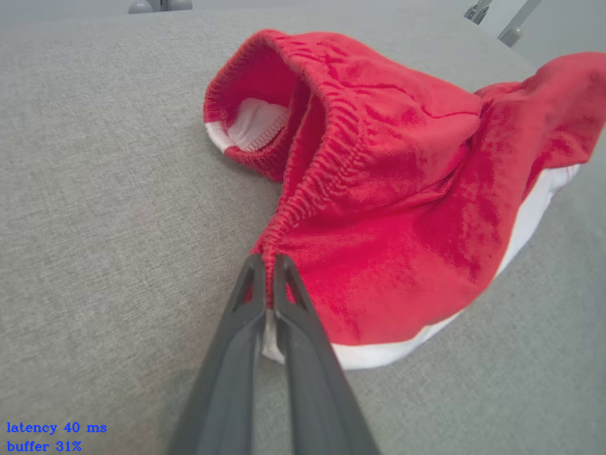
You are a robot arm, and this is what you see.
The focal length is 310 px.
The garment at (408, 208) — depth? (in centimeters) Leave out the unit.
16.3
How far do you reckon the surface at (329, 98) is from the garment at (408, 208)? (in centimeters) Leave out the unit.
7.6
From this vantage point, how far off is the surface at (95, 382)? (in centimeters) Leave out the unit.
10.4
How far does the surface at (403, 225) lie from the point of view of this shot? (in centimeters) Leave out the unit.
16.3
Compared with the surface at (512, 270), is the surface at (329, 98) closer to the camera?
Yes
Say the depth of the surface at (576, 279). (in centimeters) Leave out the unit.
24.0
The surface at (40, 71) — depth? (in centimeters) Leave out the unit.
17.1
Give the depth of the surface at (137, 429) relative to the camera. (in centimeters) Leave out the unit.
10.2
